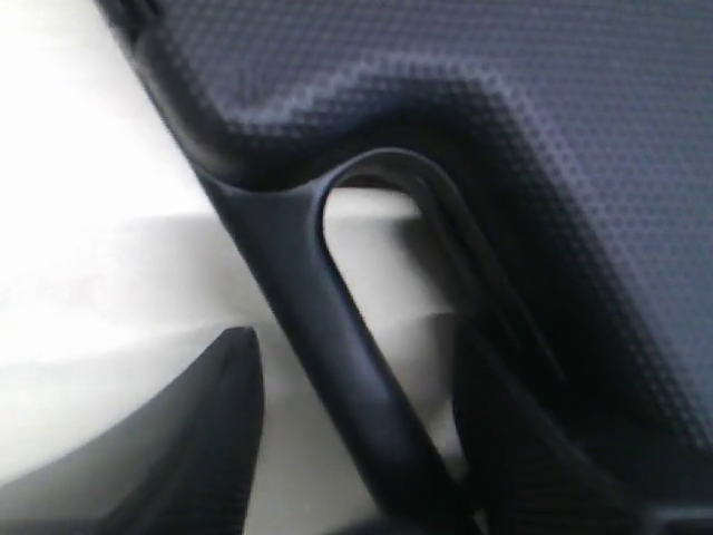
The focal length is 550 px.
### i need the depth for the handle bar seen at 335,336
Answer in centimetres.
Roughly 9.3 centimetres.

### Checking: how far is the surface at 619,156 from my camera right now? Answer in centimetres.
Roughly 8.3 centimetres.

### Range to the surface at 408,319? Answer in centimetres.
Roughly 12.9 centimetres.

### Give me the range from the camera to the surface at 528,79. Answer in centimetres.
Roughly 8.1 centimetres.

